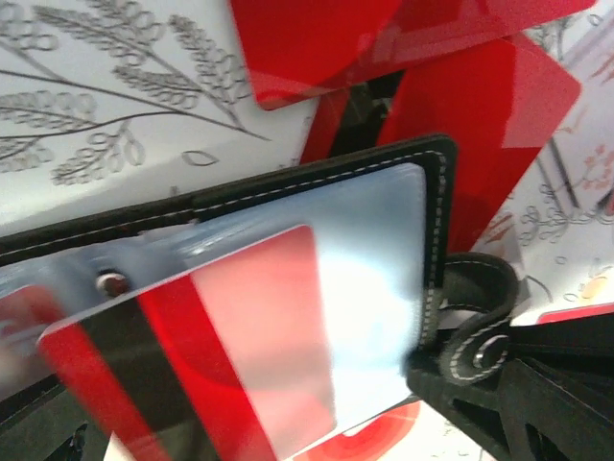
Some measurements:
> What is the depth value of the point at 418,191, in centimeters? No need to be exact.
I'd estimate 9 cm.
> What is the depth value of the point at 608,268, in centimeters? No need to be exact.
I'd estimate 17 cm.
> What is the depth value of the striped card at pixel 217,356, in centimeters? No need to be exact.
I'd estimate 9 cm.
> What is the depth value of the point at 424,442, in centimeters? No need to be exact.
I'd estimate 19 cm.
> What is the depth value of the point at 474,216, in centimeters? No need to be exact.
I'd estimate 12 cm.
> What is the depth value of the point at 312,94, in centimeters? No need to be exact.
I'd estimate 8 cm.
